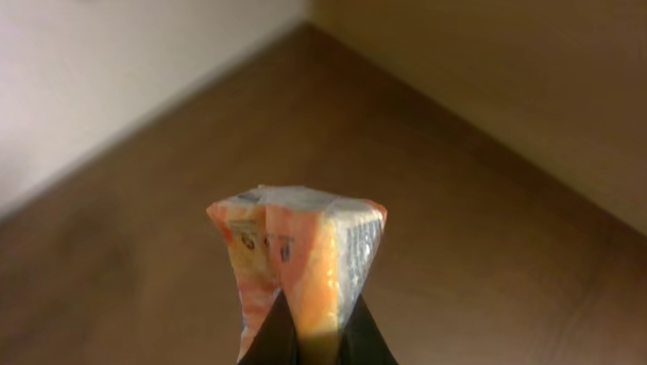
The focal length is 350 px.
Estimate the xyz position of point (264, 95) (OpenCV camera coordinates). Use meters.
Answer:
(-0.064, -0.094, 0.371)

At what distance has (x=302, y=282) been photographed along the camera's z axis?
71 millimetres

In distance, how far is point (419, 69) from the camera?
37.2 centimetres

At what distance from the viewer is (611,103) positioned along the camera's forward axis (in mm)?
269

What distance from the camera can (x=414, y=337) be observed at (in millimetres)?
260

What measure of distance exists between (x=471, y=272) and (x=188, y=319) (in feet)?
0.75

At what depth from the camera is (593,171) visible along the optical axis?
31.2cm

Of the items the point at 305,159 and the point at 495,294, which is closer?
the point at 495,294

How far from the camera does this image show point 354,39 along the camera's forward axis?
40.9 cm

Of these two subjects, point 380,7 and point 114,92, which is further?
point 380,7

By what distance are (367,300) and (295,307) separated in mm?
214

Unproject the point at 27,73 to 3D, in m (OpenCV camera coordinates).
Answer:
(-0.216, -0.079, 0.245)

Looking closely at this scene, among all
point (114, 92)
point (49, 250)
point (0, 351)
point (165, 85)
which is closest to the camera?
point (0, 351)

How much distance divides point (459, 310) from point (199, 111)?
0.30 meters

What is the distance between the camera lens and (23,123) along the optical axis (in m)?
0.26

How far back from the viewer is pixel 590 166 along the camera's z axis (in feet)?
1.02

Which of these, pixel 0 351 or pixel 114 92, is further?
pixel 114 92

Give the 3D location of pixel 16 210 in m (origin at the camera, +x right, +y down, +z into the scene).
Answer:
(-0.259, 0.023, 0.283)

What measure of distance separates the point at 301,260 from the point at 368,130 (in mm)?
299

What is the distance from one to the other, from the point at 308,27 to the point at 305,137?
17.5 centimetres

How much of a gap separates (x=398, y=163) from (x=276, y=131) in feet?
0.41

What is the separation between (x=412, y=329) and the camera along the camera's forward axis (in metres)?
0.26

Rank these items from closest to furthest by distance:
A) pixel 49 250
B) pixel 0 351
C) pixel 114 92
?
pixel 0 351
pixel 49 250
pixel 114 92
